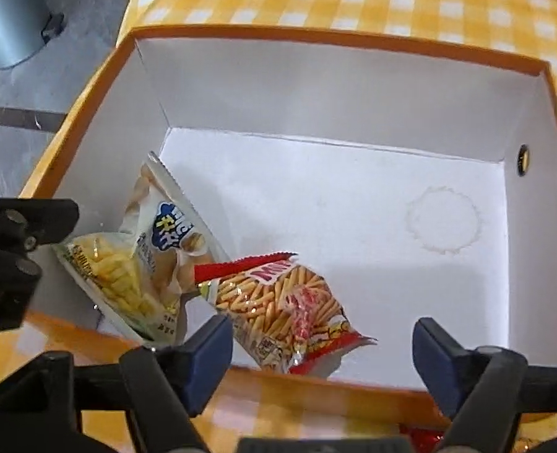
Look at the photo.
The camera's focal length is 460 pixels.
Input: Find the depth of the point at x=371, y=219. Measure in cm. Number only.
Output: 33.5
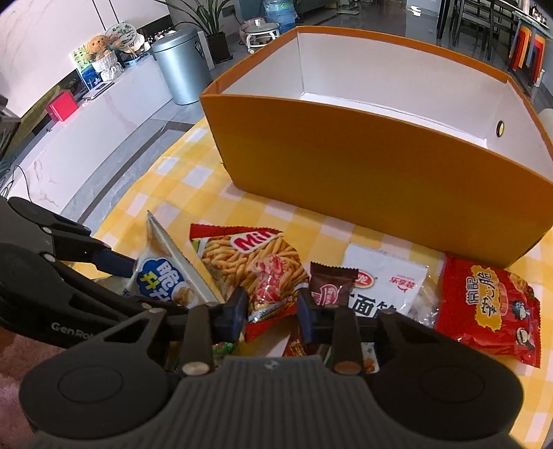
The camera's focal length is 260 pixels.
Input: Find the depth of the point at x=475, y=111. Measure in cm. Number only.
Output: 23.5
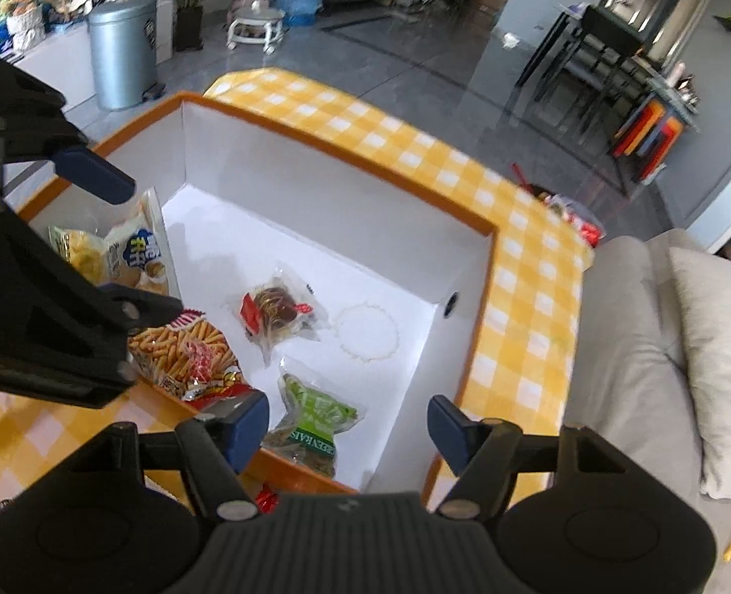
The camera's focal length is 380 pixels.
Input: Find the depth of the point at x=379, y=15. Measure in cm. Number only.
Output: 239.9
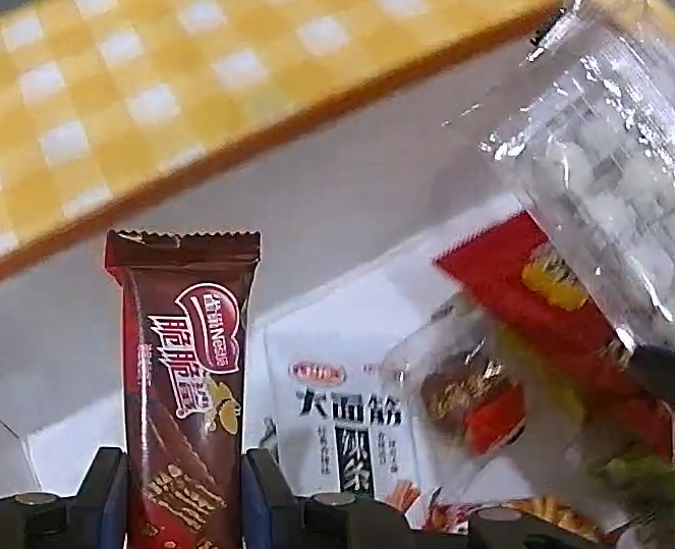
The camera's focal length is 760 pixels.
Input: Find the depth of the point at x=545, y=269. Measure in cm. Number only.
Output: 29.4
